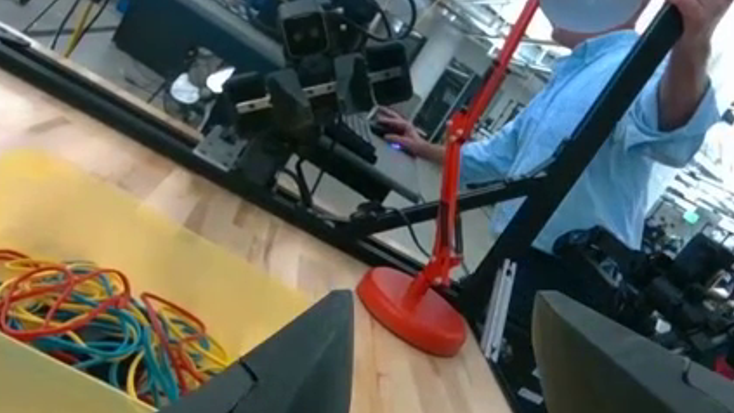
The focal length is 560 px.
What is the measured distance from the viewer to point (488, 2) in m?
4.246

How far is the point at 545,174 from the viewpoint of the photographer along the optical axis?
2.434 feet

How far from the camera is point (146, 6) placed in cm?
109.3

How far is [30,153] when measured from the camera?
37.5 cm

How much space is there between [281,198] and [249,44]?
491 mm

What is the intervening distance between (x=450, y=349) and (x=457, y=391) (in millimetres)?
52

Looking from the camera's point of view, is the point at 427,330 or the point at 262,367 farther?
the point at 427,330

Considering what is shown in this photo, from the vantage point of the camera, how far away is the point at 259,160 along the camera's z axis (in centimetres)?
69.3

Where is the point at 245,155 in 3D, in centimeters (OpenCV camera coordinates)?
(-14.6, -6.2, 68.9)

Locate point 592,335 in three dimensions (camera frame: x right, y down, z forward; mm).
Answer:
(34, 19, 81)

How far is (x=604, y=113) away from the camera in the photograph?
69.7 centimetres

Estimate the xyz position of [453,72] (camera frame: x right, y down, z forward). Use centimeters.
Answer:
(61.1, -94.1, 392.8)

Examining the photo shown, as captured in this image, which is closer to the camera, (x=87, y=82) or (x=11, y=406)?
(x=11, y=406)

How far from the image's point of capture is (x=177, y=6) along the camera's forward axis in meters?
1.081

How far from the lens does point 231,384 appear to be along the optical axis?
0.068 m

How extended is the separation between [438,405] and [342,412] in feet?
1.144

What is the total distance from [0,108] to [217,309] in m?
0.341

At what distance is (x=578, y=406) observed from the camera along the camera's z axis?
83 mm

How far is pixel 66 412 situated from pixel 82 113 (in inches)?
18.51

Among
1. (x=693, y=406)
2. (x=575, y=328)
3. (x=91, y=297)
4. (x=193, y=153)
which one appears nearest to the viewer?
(x=693, y=406)

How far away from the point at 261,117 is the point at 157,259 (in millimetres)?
334

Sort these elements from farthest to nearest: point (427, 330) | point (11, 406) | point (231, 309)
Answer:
point (427, 330) > point (231, 309) > point (11, 406)

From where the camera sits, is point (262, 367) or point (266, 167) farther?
point (266, 167)
